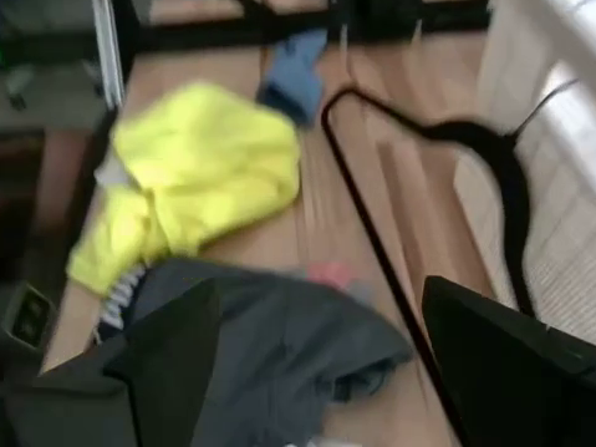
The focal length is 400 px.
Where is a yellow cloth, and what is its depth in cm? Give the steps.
Pixel: (197, 174)
Endpoints: (93, 220), (288, 118)
Apparent size = √((288 − 93)² + (220 − 118)²) = 220 px
Physical size ≈ 21.5 cm
Depth = focal length × physical size / apparent size = 400 × 21.5 / 220 = 39.1 cm
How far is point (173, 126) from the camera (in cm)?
41.0
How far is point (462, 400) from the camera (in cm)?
8.7
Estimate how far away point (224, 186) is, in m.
0.392
